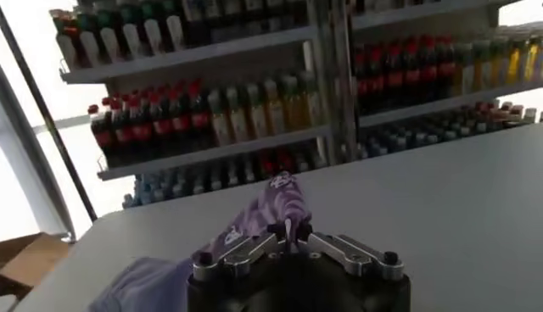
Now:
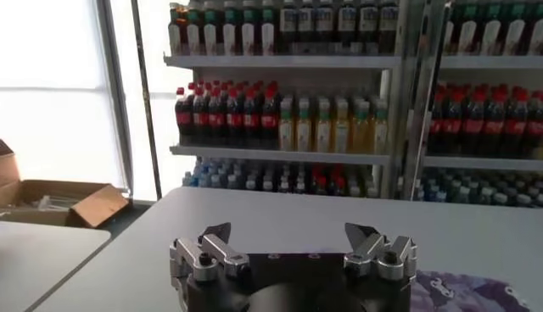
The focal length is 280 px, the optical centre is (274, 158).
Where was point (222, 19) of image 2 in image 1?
[119, 20]
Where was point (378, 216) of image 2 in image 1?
[327, 186]
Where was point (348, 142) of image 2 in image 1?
[285, 121]
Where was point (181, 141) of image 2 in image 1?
[109, 163]
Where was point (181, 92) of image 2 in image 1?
[95, 110]
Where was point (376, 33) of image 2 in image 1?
[285, 6]
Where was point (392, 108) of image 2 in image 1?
[320, 78]
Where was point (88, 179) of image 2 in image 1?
[12, 234]
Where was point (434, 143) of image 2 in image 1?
[365, 104]
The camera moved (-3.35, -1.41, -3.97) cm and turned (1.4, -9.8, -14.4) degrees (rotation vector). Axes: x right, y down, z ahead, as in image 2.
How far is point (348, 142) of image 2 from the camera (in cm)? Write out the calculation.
In image 1: (285, 121)
Lens distortion: small
Without the rotation = (285, 121) rotated by (-1.4, 9.8, 14.4) degrees = (341, 137)
Parallax in x = 341 - 348 = -7 px, too small to triangulate
Depth ~ 110.5 cm
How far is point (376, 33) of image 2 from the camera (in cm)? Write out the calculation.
In image 1: (285, 6)
Lens distortion: small
Without the rotation = (285, 6) rotated by (-1.4, 9.8, 14.4) degrees = (371, 24)
Parallax in y = 24 - 33 = -9 px, too small to triangulate
Depth ~ 100.2 cm
